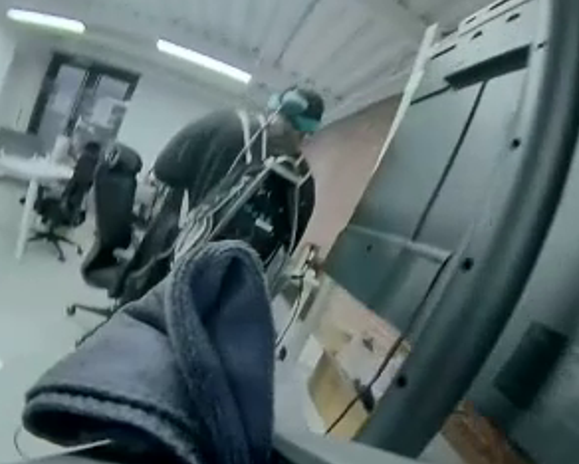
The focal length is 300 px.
Checking: how far is the point at <431, 266> from my camera right now?
[a] 0.195 m
[b] 0.378 m
[c] 0.733 m
[d] 1.421 m
[b]
The point at <353, 189> nearer to the lens than the point at <373, 221>?
[a] No
[b] Yes
[a]
What is the depth value of the point at <205, 52>?
[a] 11.728 m
[b] 6.385 m
[c] 21.543 m
[d] 3.476 m
[d]
From the camera, how far is the point at <312, 373>?
[a] 0.467 m
[b] 0.969 m
[b]
